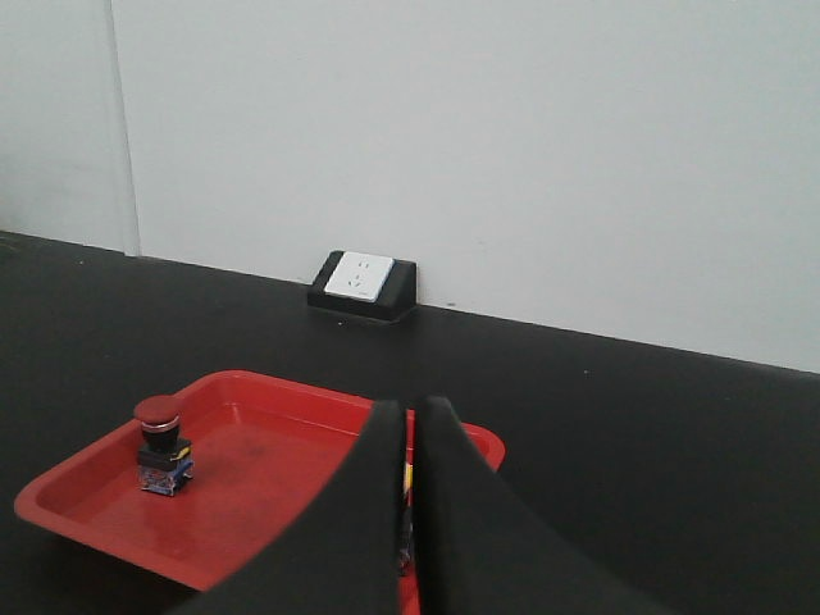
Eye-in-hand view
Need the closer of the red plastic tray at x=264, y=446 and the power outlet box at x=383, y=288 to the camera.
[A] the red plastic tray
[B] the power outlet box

A

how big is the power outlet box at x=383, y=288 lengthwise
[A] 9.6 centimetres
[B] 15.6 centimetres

B

